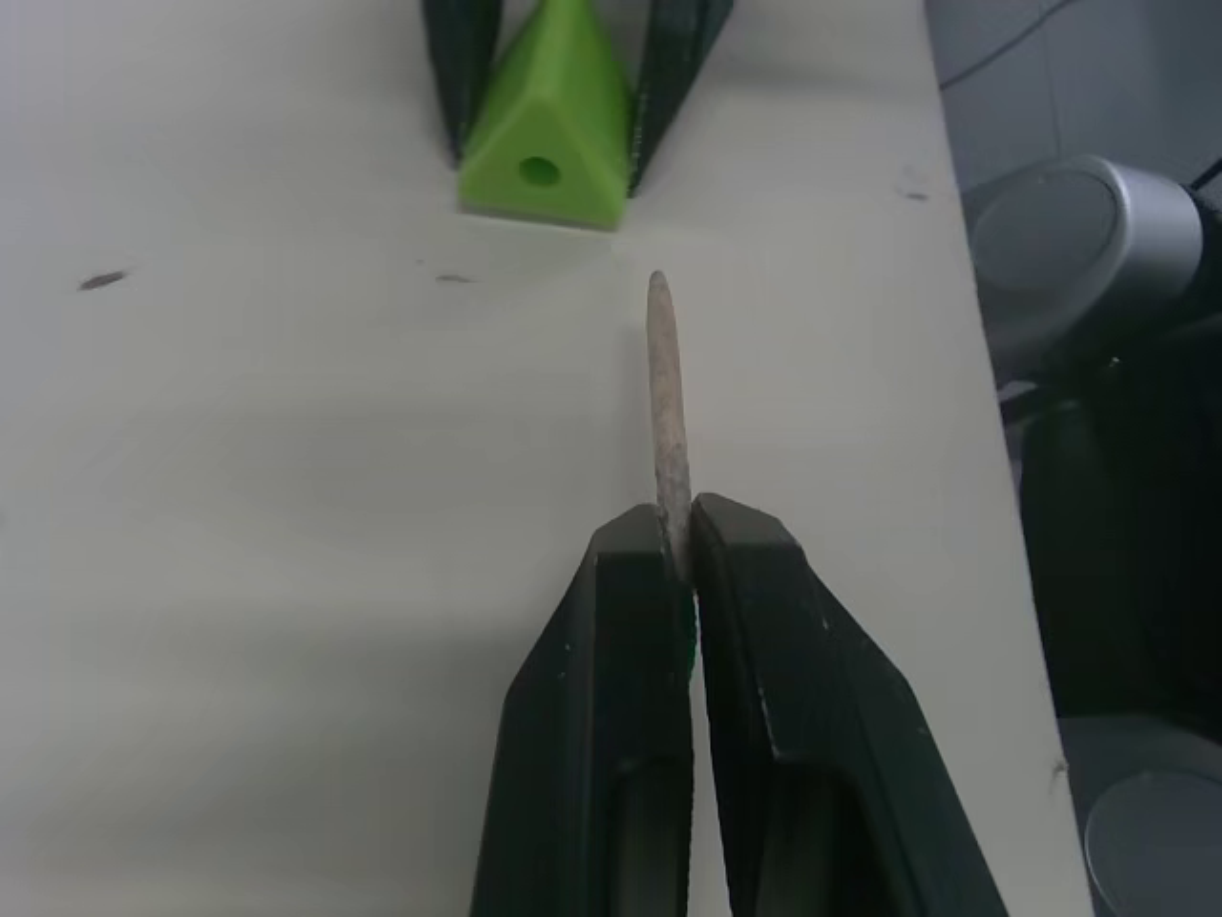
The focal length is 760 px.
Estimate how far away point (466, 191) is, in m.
0.14
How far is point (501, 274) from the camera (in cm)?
14.6
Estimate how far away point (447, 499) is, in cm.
12.5
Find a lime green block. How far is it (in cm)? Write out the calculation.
Position in the image: (545, 153)
Edge pixels: (485, 98), (629, 118)
Span in the image = sqrt((629 - 485)^2 + (118 - 98)^2) = 145 px
Real span ≈ 2.7 cm
Depth = focal length * real span / span in the image = 760 * 2.7 / 145 = 14.2 cm
